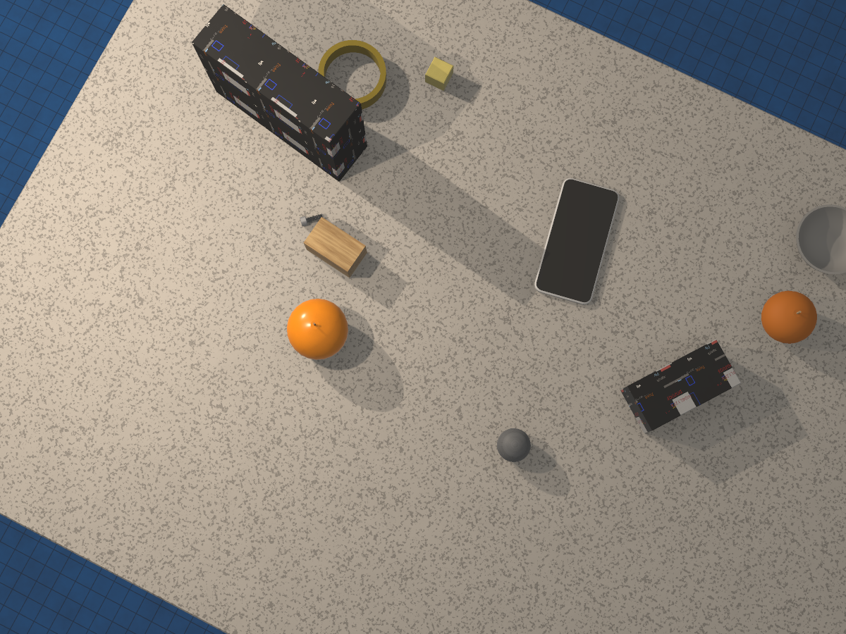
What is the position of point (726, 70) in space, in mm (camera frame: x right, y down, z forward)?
(676, -551, 2399)

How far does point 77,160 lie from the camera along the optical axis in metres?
1.449

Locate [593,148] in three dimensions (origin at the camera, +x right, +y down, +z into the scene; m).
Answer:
(0.230, -0.227, 1.454)

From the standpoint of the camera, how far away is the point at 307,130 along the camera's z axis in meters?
1.302

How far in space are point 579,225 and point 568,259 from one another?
0.049 m

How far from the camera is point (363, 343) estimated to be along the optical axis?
4.625 ft

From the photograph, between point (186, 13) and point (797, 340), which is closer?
point (797, 340)

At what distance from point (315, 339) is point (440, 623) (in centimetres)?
39.0

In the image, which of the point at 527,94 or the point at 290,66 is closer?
the point at 290,66

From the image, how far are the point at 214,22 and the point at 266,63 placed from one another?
0.272 ft

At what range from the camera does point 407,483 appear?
1.381m

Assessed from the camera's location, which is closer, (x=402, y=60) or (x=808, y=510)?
(x=808, y=510)

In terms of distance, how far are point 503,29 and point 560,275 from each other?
353 mm

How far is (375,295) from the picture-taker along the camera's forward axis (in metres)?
1.420

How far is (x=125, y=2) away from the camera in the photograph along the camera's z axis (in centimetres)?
242.0

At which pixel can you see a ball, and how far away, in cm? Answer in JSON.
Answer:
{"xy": [513, 444], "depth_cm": 134.6}

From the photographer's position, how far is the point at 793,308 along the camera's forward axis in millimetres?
1356

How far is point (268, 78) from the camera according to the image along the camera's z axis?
1.295 metres
